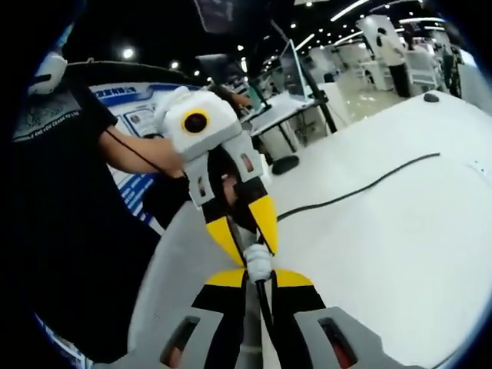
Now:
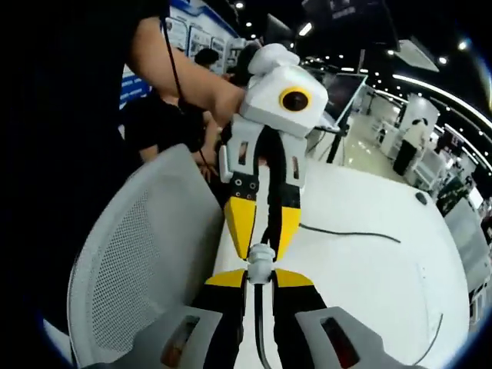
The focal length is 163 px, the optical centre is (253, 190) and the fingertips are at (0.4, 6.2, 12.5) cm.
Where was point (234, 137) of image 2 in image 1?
[191, 179]
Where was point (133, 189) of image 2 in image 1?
[163, 249]
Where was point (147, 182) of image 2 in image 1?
[173, 240]
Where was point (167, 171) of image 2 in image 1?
[186, 226]
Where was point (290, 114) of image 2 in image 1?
[205, 133]
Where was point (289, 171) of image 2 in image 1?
[242, 169]
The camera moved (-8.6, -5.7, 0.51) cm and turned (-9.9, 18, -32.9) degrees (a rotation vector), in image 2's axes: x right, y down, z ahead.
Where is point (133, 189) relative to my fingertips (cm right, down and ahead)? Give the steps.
Same point in image 1: (163, 249)
Lens distortion: large, but it has little effect on this depth
Without the rotation = (163, 249) rotated by (9.9, -18, 32.9) degrees = (68, 143)
Disparity in x = 68 - 133 = -65 px
Pixels from centre = 68 - 253 = -185 px
Depth = (focal length · move right - pixels from centre · move ahead) / disparity = (163 · (-8.6) - (-185) · 0.51) / (-65) = (-1401.8 - (-94.35)) / (-65) = -1307.45 / (-65) = 20.1 cm
Right of the camera ≈ -18.4 cm
Down from the camera ≈ -0.2 cm
Offset = (right, down, depth) - fingertips = (-18.4, -0.2, 20.1) - (0.4, 6.2, 12.5) = (-18.8, -6.4, 7.6) cm
Would closing now pinch that exact spot? no
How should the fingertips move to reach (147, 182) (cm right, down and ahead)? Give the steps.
Same point in image 1: (173, 240)
Lens distortion: large, but it has little effect on this depth
Without the rotation = (173, 240) rotated by (9.9, -18, 32.9) degrees = (88, 141)
Disparity in x = 88 - 147 = -59 px
Pixels from centre = 88 - 253 = -165 px
Depth = (focal length · move right - pixels from centre · move ahead) / disparity = (163 · (-8.6) - (-165) · 0.51) / (-59) = (-1401.8 - (-84.15)) / (-59) = -1317.65 / (-59) = 22.3 cm
Right of the camera ≈ -17.1 cm
Down from the camera ≈ -1.3 cm
Offset = (right, down, depth) - fingertips = (-17.1, -1.3, 22.3) - (0.4, 6.2, 12.5) = (-17.5, -7.5, 9.8) cm
Would closing now pinch that exact spot? no
